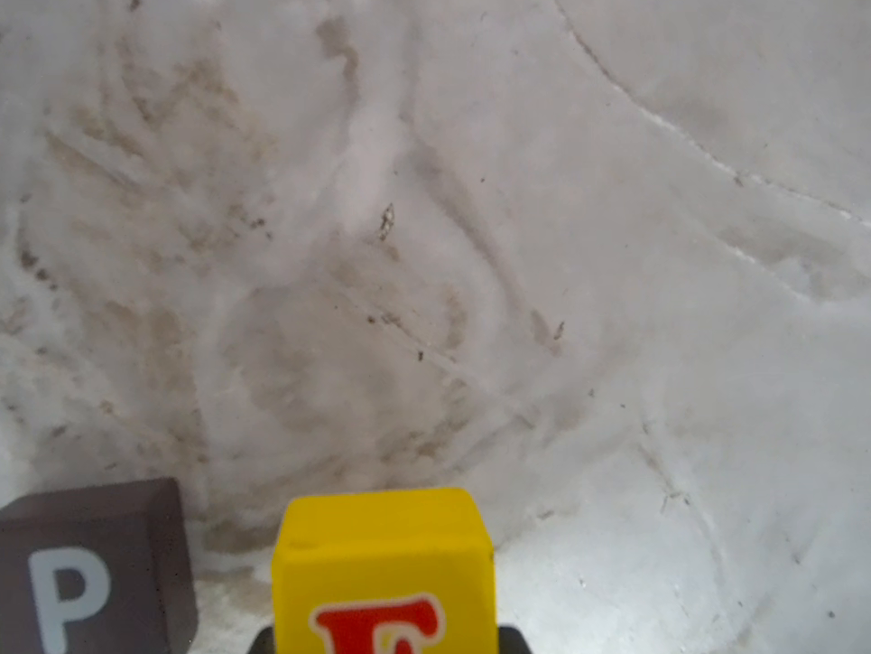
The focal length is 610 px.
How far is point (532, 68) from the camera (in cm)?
11.0
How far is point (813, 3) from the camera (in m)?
0.110
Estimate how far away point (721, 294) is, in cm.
11.5
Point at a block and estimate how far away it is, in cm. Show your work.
Position in the image: (382, 562)
Edges: (274, 635), (496, 621)
Size in pixels = √((496 - 274)² + (635 - 621)²) = 222 px
True size ≈ 2.8 cm
Depth = focal length · true size / size in pixels = 610 · 2.8 / 222 = 7.7 cm
